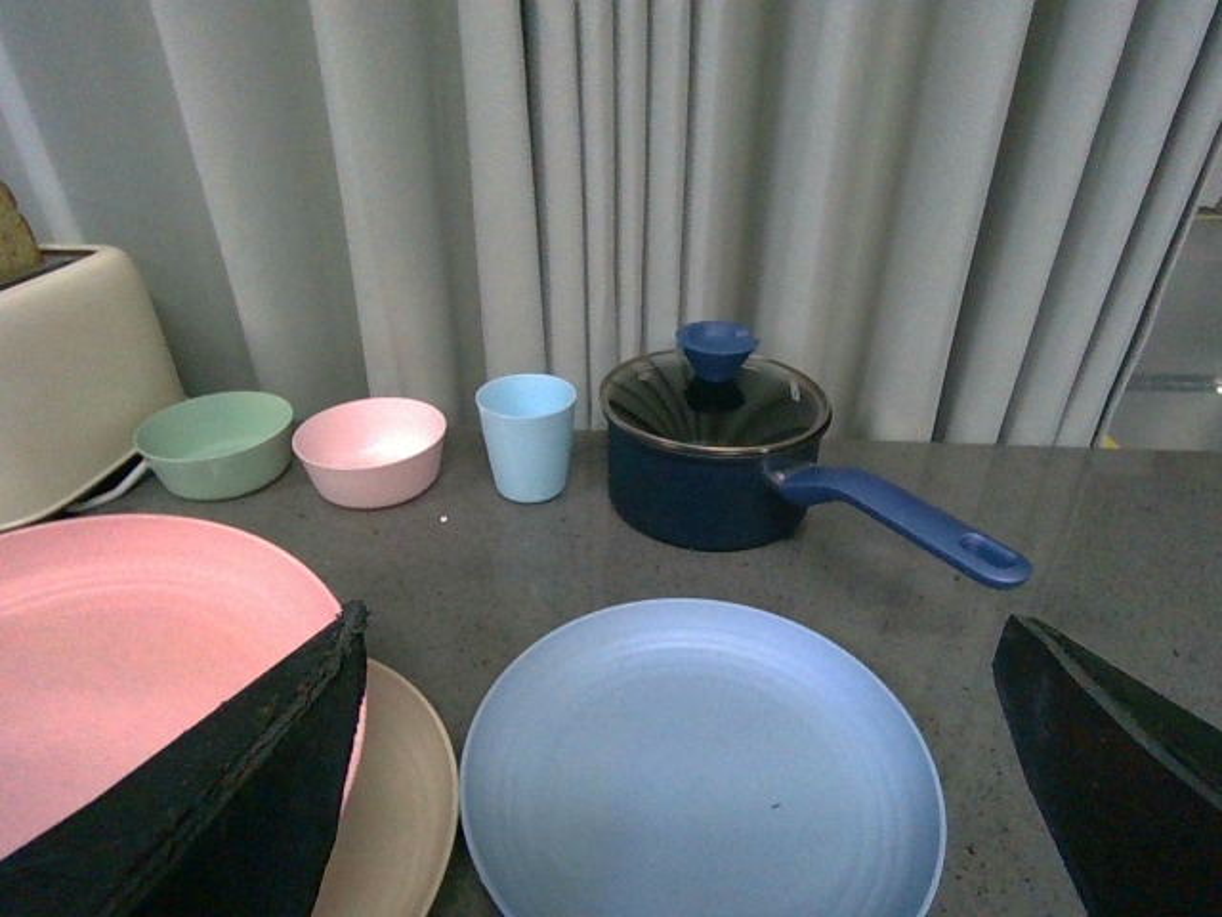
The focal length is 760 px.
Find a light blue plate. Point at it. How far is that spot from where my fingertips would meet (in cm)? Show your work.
Where the fingertips would meet: pixel (671, 638), depth ≈ 10.0 cm
Light blue plate: pixel (703, 763), depth ≈ 38.2 cm
Ahead = object depth - fingertip depth = 38.2 - 10.0 = 28.2 cm
Right of the fingertips ≈ 3.8 cm
Down from the fingertips ≈ 12.6 cm
Straight-line distance = √(ahead² + right² + down²) = √(28.2² + 3.8² + 12.6²) = 31.1 cm
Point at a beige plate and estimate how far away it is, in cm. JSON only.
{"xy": [401, 791], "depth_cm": 35.0}
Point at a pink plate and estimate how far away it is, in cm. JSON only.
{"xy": [132, 648], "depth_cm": 36.3}
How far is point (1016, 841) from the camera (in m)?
0.354
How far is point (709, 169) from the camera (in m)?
0.577
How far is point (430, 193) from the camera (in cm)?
61.2
